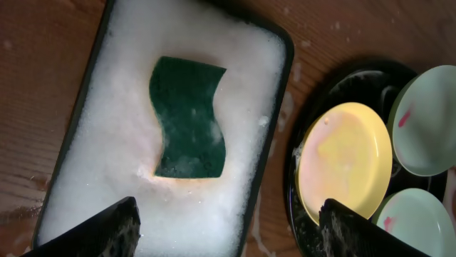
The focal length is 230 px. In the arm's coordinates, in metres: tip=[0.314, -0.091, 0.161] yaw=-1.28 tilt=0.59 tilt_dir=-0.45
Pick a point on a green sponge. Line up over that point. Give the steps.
Green sponge: at (184, 81)
Spot straight below the gripper: (170, 159)
Error right in the picture ≈ 0.012 m
Error up in the picture ≈ 0.075 m
Picture right, in the arm's axes = (cos(yaw), sin(yaw)) = (cos(-1.28), sin(-1.28)) = (0.287, -0.958)
Picture up, in the arm's axes = (-sin(yaw), cos(yaw)) = (0.958, 0.287)
Move = error right × picture right + error up × picture up = 0.012 × (0.287, -0.958) + 0.075 × (0.958, 0.287) = (0.075, 0.010) m
Goal = tip + move = (0.314, -0.091) + (0.075, 0.010) = (0.389, -0.081) m
Distance to move = √(0.075² + 0.010²) = 0.076 m
Lined up already (within 0.02 m)? 0.076 ≥ 0.02, so no
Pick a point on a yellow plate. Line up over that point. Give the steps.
Yellow plate: at (345, 163)
Spot straight below the gripper: (170, 159)
Error right in the picture ≈ 0.262 m
Error up in the picture ≈ -0.024 m
Picture right, in the arm's axes = (cos(yaw), sin(yaw)) = (cos(-1.28), sin(-1.28)) = (0.287, -0.958)
Picture up, in the arm's axes = (-sin(yaw), cos(yaw)) = (0.958, 0.287)
Move = error right × picture right + error up × picture up = 0.262 × (0.287, -0.958) + (-0.024) × (0.958, 0.287) = (0.052, -0.258) m
Goal = tip + move = (0.314, -0.091) + (0.052, -0.258) = (0.366, -0.349) m
Distance to move = √(0.052² + (-0.258)²) = 0.263 m
Lined up already (within 0.02 m)? 0.263 ≥ 0.02, so no
